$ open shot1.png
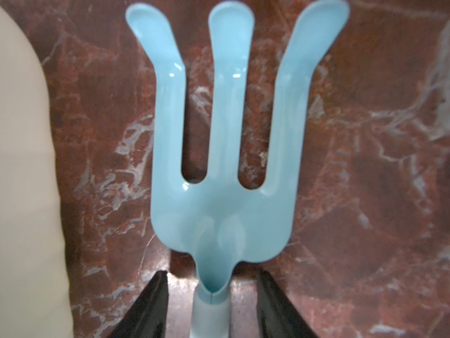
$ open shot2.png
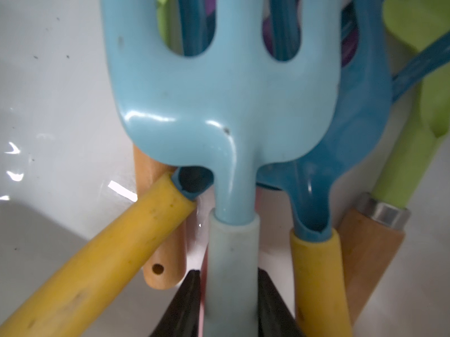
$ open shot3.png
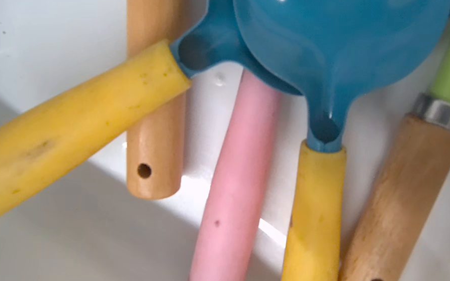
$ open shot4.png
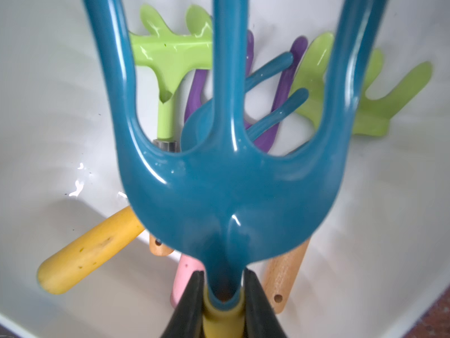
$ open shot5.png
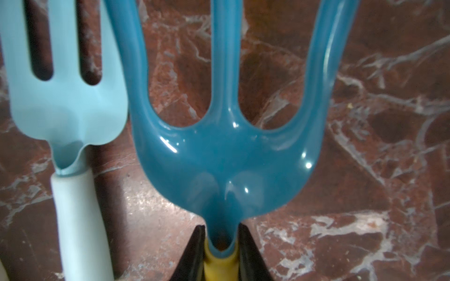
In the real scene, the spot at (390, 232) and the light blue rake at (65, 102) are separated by 220 millimetres, point to point.
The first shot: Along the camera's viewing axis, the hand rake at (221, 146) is 85 millimetres out.
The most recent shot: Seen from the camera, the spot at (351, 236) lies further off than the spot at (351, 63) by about 29 millimetres.
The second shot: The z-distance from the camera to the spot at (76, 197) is 107 millimetres.
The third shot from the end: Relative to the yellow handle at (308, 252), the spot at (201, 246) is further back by 21 millimetres.
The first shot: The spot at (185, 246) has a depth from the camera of 86 millimetres.
